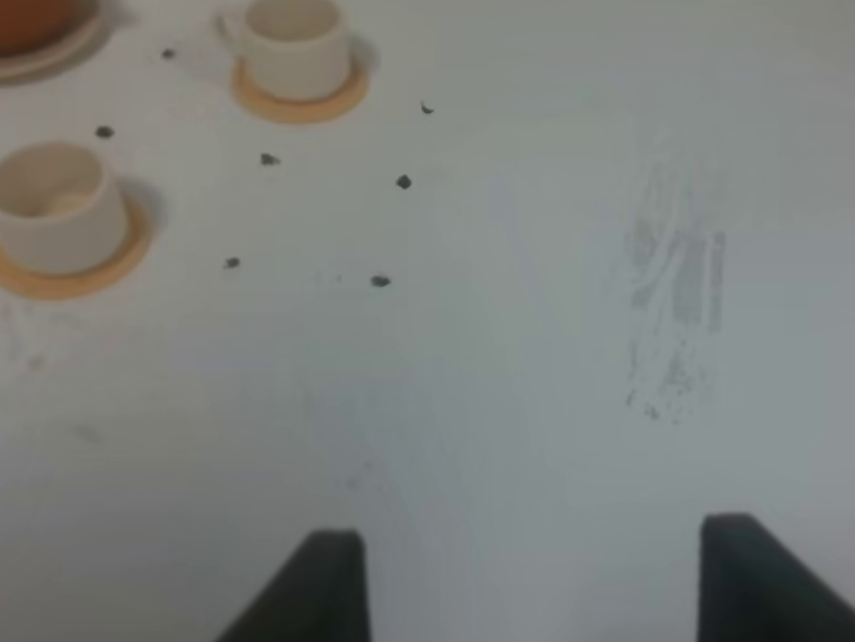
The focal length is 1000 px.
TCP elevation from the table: 8.9 in
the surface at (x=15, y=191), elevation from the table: 1.0 in
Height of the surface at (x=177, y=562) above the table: 0.0 in
